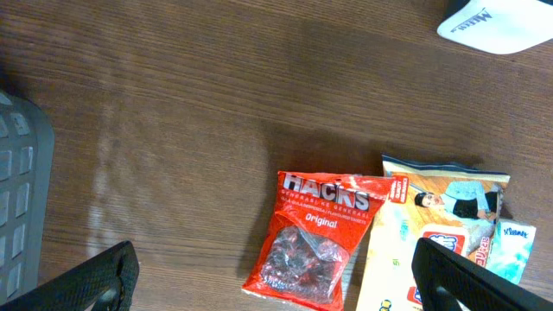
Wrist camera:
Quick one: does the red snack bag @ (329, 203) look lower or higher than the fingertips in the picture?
Higher.
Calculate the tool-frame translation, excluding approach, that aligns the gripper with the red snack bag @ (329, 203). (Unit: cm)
5.2 cm right and 9.1 cm down.
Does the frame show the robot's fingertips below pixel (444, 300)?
No.
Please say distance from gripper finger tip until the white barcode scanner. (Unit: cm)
About 29.1 cm.
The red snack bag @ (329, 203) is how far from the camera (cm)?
About 27.6 cm.
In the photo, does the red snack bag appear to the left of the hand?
No.
